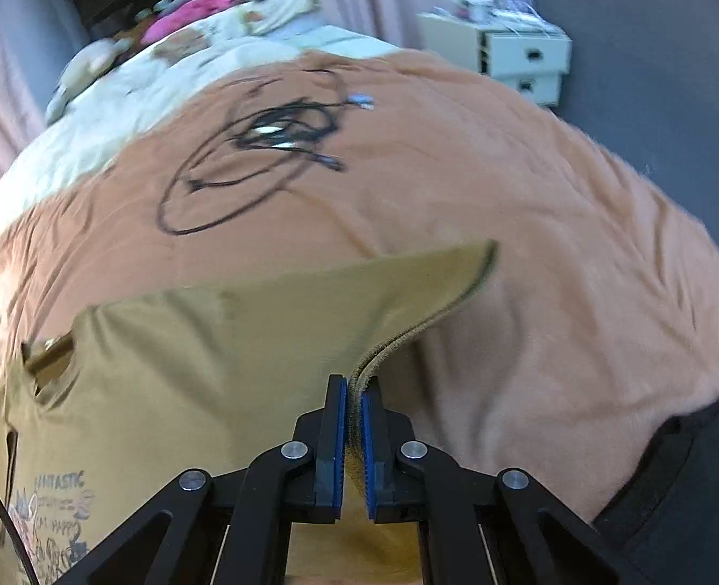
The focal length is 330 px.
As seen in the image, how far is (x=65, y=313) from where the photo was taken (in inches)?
10.01

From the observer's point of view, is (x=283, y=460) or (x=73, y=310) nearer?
(x=283, y=460)

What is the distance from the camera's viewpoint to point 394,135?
1.136ft

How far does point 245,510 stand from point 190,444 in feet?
0.45

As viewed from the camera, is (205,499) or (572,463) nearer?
(205,499)

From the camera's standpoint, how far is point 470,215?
25.3 centimetres

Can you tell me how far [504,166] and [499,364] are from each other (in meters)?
0.20

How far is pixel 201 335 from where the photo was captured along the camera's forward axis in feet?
0.69

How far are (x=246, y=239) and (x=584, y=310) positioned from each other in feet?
0.96

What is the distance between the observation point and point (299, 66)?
515 millimetres

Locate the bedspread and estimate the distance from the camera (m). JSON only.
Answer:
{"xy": [545, 288], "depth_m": 0.199}

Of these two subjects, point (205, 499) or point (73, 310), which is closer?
point (205, 499)

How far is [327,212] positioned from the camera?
0.28 metres

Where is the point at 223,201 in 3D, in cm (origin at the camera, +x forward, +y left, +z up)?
(36.3, 15.8, 10.8)

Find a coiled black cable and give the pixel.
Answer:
(260, 153)

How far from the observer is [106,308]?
238 mm

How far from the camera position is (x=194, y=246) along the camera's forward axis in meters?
0.33

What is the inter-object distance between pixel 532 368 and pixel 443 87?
406 mm

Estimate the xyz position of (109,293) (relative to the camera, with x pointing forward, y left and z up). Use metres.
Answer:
(0.280, 0.258, 0.001)
